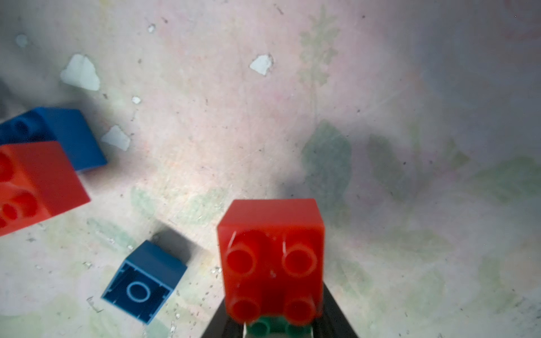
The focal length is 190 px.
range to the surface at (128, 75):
10.6 centimetres
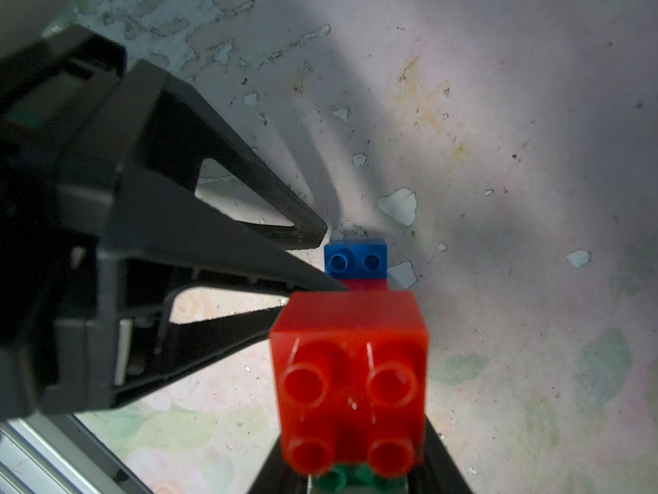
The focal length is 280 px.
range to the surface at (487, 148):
13.9 centimetres
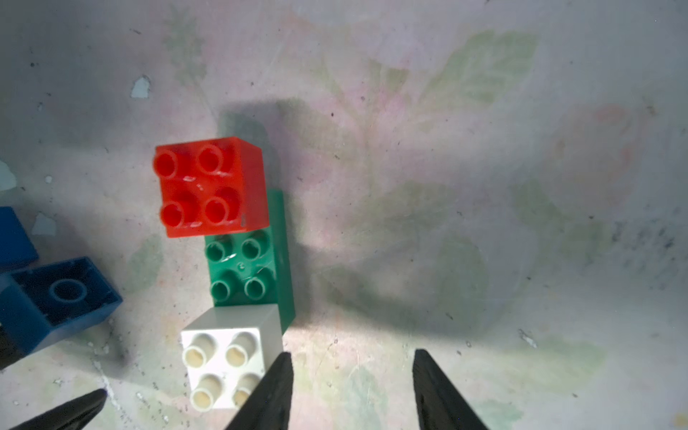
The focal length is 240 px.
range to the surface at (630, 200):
10.9 centimetres
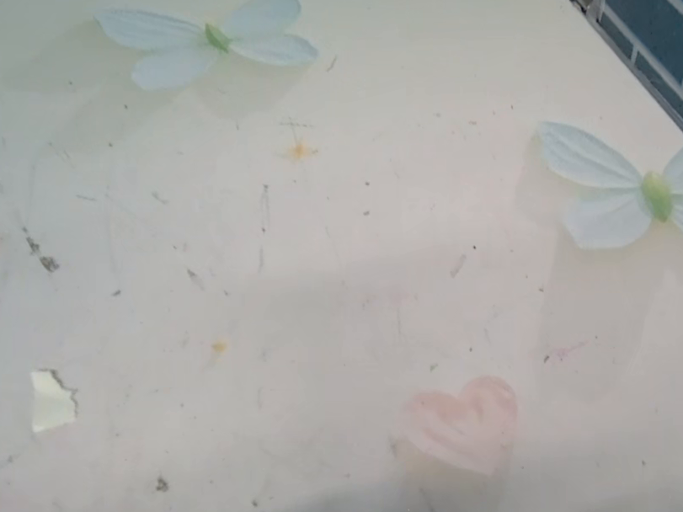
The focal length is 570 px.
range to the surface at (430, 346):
19.7 centimetres
